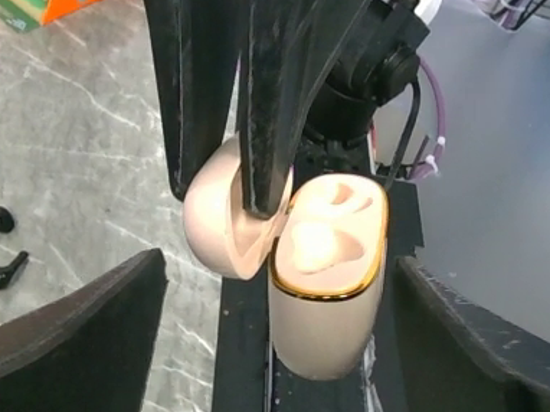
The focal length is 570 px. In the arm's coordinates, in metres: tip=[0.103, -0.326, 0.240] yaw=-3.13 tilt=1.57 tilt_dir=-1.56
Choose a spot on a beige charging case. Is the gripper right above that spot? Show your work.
Beige charging case: at (324, 239)
Where the gripper would land: (276, 267)
Error right in the image: about 0.004 m
Error up in the image: about -0.011 m, ignoring height (the point only appears above the landing spot because of the viewpoint)
Image right, in the arm's axes = (cos(yaw), sin(yaw)) = (cos(-3.13), sin(-3.13)) = (-1.000, -0.012)
Image up, in the arm's axes = (-sin(yaw), cos(yaw)) = (0.012, -1.000)
Move = error right * image right + error up * image up = 0.004 * (-1.000, -0.012) + (-0.011) * (0.012, -1.000) = (-0.004, 0.011) m
New position = tip + move = (0.103, -0.326) + (-0.004, 0.011) = (0.099, -0.315) m
Distance to move = sqrt((-0.004)^2 + 0.011^2) = 0.012 m
Lined up (within 0.02 m)? 0.012 < 0.02, so yes
